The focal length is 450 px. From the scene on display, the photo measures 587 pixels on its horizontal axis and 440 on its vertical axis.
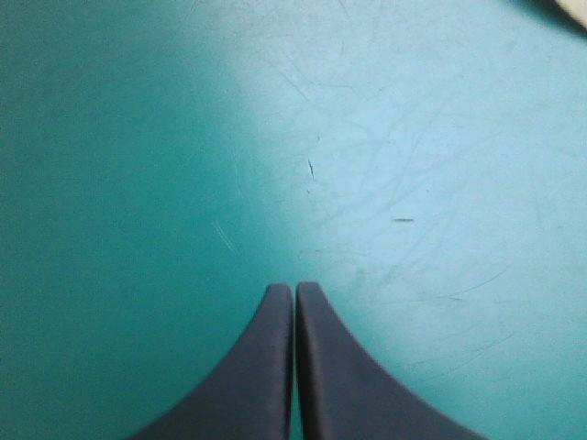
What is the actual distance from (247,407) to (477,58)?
208 mm

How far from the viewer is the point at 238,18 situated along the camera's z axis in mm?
244

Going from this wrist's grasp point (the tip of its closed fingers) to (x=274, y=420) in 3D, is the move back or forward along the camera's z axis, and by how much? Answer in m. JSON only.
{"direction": "back", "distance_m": 0.058}

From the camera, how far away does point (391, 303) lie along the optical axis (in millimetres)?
198

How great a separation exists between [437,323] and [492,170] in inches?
2.88

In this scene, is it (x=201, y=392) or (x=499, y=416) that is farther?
(x=499, y=416)

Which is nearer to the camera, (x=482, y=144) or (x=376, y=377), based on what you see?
(x=376, y=377)

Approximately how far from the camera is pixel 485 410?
186 millimetres

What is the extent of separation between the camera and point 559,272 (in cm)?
19.6

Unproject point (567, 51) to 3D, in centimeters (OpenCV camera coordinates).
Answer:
(13.2, -7.0, 21.9)

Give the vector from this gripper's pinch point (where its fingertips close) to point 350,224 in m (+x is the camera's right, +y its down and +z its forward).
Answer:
(0.026, -0.019, 0.087)

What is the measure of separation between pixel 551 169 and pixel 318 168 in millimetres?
105

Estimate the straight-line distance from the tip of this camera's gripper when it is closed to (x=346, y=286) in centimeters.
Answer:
8.5

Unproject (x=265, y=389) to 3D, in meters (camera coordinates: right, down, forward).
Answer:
(-0.004, 0.030, 0.071)

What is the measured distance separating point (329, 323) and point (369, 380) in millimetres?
21

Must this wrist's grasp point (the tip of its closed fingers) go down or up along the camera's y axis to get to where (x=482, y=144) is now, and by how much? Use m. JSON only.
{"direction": "up", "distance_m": 0.056}

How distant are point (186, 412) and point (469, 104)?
0.197m

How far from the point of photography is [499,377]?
0.189 metres

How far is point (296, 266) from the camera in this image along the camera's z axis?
0.205m

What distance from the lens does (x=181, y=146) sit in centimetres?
22.5

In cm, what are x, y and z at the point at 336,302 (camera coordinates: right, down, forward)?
(2.0, 4.6, 20.0)

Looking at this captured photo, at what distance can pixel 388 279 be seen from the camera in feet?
0.659

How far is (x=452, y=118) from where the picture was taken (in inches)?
8.49

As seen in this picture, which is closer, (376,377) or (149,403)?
(376,377)

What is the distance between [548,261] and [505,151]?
5.2 centimetres
